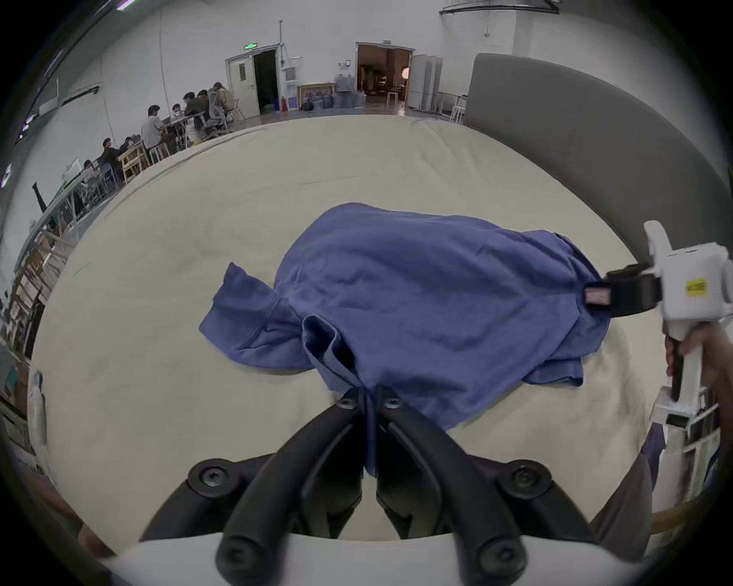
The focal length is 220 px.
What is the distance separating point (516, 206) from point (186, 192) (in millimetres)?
709

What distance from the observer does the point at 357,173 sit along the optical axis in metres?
0.363

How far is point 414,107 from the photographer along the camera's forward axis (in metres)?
4.729

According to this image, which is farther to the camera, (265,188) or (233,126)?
(233,126)

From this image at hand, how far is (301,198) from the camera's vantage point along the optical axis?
0.303 metres

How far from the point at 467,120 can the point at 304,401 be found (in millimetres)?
1479

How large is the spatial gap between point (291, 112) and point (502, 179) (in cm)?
629.2

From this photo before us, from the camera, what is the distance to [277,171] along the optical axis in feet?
1.230

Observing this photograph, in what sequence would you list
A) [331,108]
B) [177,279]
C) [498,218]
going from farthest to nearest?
[331,108] → [498,218] → [177,279]

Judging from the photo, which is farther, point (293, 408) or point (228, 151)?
point (228, 151)

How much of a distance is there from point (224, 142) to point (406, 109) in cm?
638.7

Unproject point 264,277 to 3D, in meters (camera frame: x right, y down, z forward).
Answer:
(-0.104, -0.017, 0.205)

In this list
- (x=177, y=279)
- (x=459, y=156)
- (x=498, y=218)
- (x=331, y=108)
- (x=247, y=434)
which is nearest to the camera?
(x=247, y=434)

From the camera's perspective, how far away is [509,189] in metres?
0.392

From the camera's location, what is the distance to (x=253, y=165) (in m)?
0.407

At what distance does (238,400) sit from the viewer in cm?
13.8

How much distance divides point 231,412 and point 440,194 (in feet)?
1.309

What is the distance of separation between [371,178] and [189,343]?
14.34 inches

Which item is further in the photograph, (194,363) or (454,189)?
(454,189)

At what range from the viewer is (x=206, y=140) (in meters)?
2.733

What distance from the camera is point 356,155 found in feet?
1.402

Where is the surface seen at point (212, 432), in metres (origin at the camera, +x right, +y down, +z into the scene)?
(-0.121, 0.109, 0.119)

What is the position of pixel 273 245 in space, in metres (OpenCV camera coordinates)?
(-0.112, -0.057, 0.240)
